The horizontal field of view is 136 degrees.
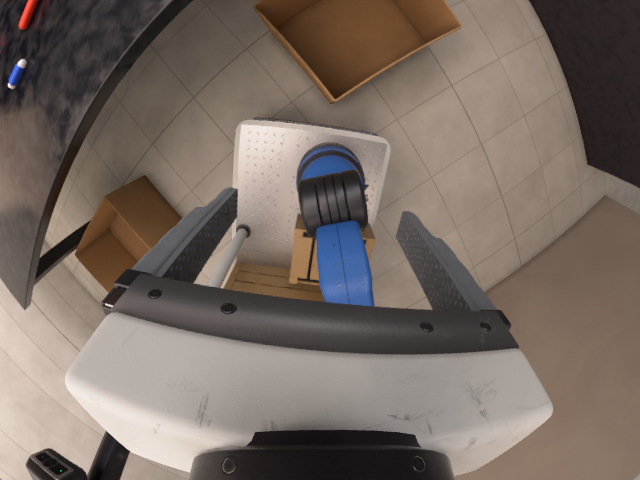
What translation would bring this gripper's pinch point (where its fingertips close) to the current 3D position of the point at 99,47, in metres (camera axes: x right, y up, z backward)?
(-0.410, 0.337, -0.080)

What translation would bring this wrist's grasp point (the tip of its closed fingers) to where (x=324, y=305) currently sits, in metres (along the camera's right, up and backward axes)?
(0.002, -0.040, 0.129)

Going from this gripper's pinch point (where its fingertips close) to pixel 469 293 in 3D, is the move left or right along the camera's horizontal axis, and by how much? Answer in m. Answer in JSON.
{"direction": "right", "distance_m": 0.070}

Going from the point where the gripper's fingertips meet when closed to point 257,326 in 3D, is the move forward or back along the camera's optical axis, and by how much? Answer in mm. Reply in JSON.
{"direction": "back", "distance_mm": 140}

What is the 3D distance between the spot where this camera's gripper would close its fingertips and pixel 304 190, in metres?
0.359

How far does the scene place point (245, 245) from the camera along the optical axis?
1038 millimetres

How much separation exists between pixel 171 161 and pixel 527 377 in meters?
1.397

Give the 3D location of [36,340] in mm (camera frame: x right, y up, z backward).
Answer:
(-1864, -661, -970)

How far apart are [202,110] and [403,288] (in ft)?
4.549

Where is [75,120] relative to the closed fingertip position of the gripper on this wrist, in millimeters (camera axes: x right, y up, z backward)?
(-496, 222, -141)

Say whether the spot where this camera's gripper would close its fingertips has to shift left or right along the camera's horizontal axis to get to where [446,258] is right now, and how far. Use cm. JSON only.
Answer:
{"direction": "right", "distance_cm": 7.2}

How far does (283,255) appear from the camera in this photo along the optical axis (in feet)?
3.470

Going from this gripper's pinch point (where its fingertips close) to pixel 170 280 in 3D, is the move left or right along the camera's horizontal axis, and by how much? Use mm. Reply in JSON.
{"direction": "left", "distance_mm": 47}

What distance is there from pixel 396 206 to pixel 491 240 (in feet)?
2.099

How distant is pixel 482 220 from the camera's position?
127.0cm

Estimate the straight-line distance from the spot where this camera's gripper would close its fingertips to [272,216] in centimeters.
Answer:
79.6

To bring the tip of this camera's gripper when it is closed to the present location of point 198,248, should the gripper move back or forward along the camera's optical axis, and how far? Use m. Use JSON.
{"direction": "back", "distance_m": 0.077}

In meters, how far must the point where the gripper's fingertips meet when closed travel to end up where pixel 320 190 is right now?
0.351

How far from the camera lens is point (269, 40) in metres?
0.897

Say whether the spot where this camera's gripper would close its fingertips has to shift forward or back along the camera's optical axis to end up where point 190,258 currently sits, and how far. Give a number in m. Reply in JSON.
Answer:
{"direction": "back", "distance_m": 0.085}
